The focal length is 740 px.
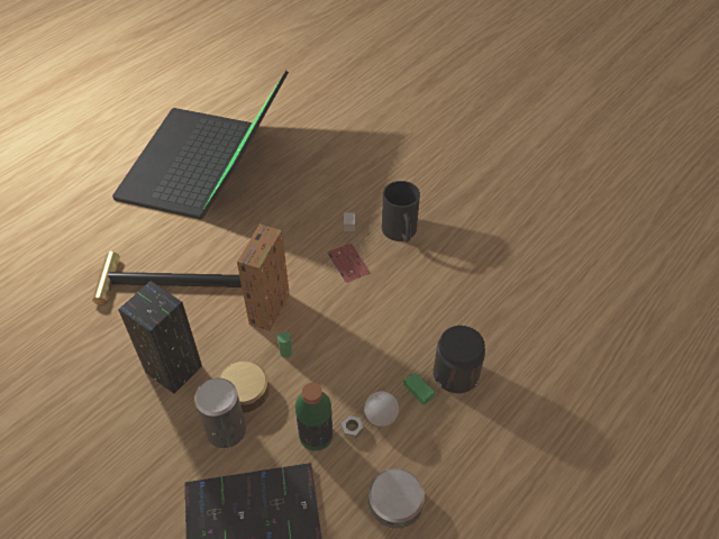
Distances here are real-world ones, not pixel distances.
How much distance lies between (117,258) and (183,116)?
439mm

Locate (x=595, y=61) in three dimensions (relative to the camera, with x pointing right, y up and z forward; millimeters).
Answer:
(592, 522, 1865)

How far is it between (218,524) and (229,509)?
0.093 feet

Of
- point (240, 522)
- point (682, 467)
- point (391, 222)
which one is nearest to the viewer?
point (240, 522)

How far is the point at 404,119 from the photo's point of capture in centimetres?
172.4

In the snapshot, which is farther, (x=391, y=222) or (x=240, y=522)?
(x=391, y=222)

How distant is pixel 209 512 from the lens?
113.2cm

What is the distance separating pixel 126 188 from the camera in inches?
61.61

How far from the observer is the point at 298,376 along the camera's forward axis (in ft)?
4.25

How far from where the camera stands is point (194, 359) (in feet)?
4.18

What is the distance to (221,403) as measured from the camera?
3.688 ft

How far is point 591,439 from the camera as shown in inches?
48.19

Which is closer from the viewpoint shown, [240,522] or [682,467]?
[240,522]

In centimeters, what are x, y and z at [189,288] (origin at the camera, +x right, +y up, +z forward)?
(-32.7, -3.6, 141.5)

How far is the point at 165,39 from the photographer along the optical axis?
1.92 m

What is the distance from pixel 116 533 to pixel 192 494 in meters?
0.12

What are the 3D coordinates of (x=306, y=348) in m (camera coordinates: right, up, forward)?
(-0.096, -0.142, 1.331)

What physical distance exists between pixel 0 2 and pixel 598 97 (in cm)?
161.4

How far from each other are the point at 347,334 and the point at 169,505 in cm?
42.4

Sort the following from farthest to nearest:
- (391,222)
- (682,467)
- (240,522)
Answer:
(391,222)
(682,467)
(240,522)

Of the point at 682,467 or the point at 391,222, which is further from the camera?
the point at 391,222

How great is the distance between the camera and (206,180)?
1579mm

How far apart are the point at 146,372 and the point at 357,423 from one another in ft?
1.25
